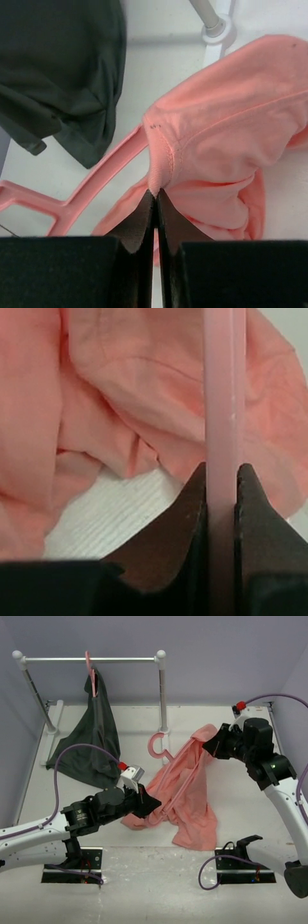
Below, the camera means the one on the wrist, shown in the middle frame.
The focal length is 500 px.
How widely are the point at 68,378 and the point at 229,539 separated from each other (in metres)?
0.22

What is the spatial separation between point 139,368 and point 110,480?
7.9 cm

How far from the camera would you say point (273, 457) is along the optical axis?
37.0 cm

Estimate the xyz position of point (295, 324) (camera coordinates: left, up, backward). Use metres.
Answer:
(-0.129, 0.127, -0.434)

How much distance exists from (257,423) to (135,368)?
4.55 inches

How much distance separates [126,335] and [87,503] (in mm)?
110

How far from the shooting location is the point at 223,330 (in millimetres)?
100

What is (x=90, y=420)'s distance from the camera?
0.31 m

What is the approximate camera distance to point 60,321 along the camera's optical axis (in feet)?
1.01

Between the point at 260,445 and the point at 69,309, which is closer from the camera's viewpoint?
the point at 69,309

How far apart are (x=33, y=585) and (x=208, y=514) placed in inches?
2.93

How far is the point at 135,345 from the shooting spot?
309mm

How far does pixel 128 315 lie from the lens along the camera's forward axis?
0.30 meters

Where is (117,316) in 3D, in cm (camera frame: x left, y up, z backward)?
(2.1, 8.7, -29.8)

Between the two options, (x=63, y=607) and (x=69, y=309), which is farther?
(x=69, y=309)

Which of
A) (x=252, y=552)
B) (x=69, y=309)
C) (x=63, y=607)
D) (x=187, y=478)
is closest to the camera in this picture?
(x=63, y=607)

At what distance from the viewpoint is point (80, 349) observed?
29.5cm

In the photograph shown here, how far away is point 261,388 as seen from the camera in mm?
378

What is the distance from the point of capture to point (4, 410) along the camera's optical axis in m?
0.27

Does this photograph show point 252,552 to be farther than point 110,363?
No

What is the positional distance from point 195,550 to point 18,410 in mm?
201

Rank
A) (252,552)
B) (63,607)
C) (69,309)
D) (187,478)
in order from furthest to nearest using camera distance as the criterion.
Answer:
1. (187,478)
2. (69,309)
3. (252,552)
4. (63,607)

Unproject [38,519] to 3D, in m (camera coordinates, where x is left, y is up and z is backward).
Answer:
(0.063, -0.032, -0.301)
